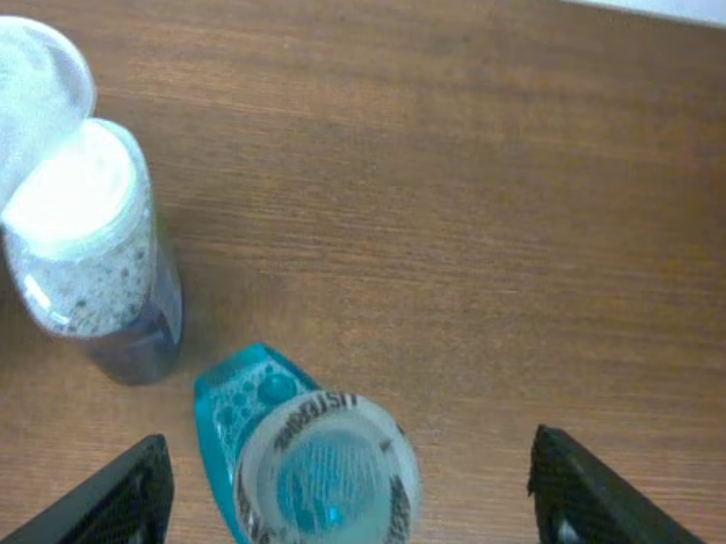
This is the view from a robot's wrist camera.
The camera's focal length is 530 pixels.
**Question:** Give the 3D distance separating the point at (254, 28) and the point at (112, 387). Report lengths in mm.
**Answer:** roughly 246 millimetres

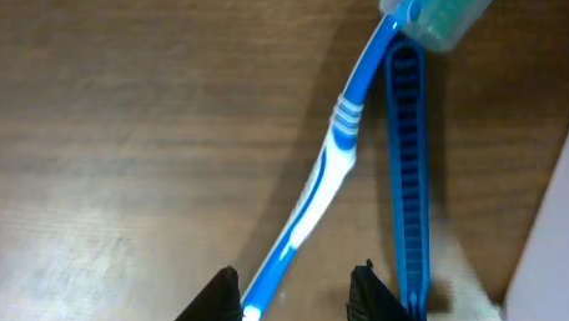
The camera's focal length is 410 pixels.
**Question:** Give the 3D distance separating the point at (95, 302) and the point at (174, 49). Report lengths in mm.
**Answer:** roughly 109 millimetres

